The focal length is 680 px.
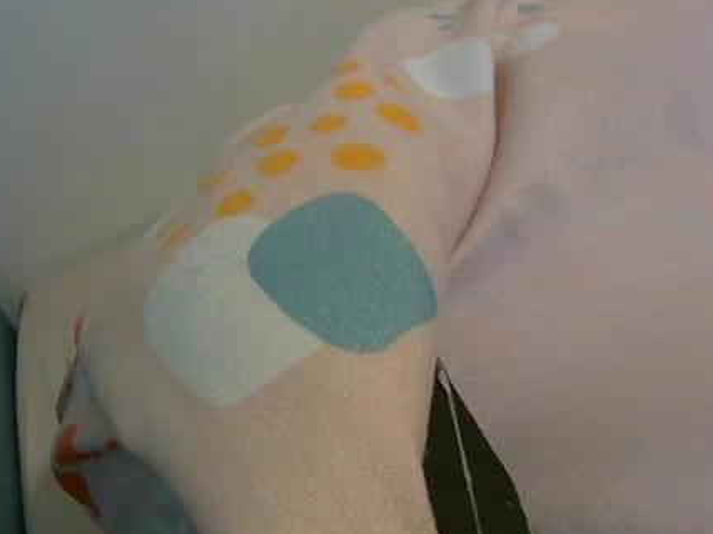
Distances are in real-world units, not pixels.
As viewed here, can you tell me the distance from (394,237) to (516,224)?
4.1 cm

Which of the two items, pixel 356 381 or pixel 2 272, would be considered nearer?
pixel 356 381

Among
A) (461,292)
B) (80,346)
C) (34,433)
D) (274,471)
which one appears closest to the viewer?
(274,471)

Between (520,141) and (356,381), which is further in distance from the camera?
(520,141)

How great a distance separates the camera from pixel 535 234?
11.7 cm

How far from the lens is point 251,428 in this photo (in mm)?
65

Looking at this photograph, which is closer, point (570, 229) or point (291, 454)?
point (291, 454)

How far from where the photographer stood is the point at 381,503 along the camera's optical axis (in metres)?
0.06

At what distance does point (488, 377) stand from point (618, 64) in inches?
2.84

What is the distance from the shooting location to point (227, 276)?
0.08 m

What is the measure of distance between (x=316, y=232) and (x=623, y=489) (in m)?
0.05

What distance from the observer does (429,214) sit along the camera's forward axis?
0.320ft

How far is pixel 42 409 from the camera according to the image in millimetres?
735

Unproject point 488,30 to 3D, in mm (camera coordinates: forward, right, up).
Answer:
(132, 25, 45)

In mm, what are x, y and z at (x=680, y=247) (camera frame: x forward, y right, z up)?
(112, 51, 3)

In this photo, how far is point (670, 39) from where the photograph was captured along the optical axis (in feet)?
0.45

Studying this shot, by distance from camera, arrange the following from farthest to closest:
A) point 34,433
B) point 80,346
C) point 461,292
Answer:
point 34,433 → point 461,292 → point 80,346

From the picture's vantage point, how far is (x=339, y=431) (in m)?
0.07

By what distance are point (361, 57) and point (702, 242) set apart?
6.7 centimetres

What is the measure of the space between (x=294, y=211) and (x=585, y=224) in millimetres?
55

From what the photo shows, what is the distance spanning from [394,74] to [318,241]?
54 mm

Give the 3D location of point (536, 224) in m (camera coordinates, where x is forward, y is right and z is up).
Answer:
(0.118, 0.030, 0.007)

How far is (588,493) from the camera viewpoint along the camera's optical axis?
0.09 metres
